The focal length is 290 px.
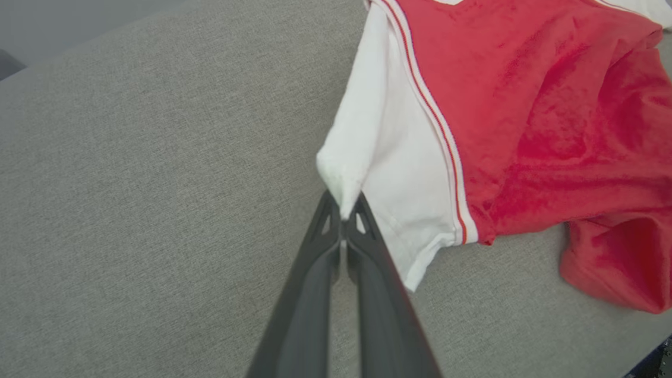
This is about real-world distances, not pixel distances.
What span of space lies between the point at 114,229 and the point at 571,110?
1.209ft

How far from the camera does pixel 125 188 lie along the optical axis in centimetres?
22.2

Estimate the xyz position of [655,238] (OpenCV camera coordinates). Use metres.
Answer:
(0.217, 0.034, 0.190)

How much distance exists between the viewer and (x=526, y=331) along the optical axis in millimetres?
216

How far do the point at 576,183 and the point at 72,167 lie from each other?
1.303 feet

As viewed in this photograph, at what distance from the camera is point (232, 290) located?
0.207 meters

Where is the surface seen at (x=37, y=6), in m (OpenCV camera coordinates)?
(-0.447, -0.274, 0.388)

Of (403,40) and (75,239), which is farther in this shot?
(75,239)

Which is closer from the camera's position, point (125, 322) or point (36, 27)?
point (125, 322)

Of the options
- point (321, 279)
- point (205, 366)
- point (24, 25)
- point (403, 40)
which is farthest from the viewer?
point (24, 25)

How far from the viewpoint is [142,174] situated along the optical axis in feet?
0.739

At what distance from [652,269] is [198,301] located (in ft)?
1.048

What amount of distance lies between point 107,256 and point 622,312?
400 millimetres

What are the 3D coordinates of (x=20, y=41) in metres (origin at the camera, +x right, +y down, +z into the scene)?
(-0.509, -0.237, 0.419)

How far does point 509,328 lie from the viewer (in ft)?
0.705

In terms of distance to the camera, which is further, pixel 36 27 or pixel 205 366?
pixel 36 27

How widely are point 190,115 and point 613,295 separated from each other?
14.05 inches

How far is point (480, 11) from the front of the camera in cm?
25.7

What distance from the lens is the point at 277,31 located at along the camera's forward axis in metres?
0.264

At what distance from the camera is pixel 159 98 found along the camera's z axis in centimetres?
24.3

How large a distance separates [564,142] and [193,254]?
0.296m

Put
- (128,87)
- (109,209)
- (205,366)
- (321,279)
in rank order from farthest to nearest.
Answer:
(128,87) → (109,209) → (205,366) → (321,279)

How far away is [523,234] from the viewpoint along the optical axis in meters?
0.225
